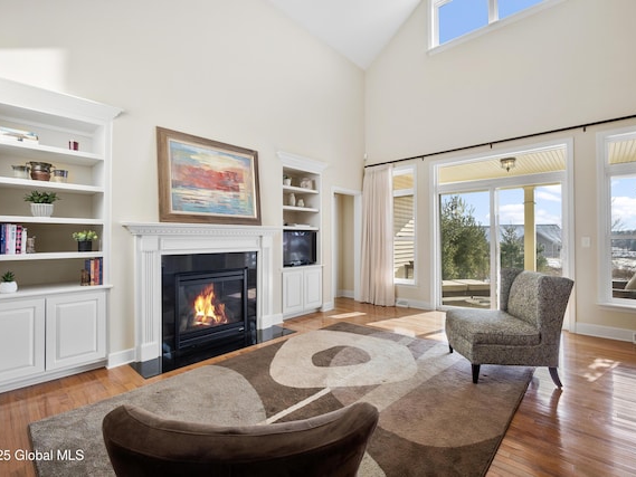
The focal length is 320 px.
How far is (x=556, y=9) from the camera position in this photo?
413cm

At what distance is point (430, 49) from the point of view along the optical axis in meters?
5.25

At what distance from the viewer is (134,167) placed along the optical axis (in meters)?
3.27

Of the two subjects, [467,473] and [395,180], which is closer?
[467,473]

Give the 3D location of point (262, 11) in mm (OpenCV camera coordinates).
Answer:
(-777, -3173, 4453)

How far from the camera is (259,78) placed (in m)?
4.45

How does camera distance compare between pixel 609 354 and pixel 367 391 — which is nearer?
pixel 367 391

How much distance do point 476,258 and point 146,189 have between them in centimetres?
469

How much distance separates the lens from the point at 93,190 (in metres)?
2.98

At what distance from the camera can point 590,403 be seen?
2.28 m

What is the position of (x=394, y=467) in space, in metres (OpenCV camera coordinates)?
(0.40, 1.21, 1.66)

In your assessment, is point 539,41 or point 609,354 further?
point 539,41

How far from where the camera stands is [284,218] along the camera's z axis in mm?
5387

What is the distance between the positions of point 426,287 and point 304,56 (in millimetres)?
4284

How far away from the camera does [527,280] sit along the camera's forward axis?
292cm

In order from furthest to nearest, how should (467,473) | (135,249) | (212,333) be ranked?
(212,333), (135,249), (467,473)

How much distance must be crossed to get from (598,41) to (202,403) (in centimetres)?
586

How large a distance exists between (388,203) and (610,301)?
330 cm

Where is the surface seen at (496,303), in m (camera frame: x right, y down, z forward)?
(2.71, 0.98, 4.71)

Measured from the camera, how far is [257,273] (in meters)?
4.28

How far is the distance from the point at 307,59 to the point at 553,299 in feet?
15.6

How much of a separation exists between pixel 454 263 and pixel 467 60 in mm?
3215

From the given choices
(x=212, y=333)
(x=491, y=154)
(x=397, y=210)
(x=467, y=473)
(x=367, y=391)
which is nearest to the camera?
(x=467, y=473)
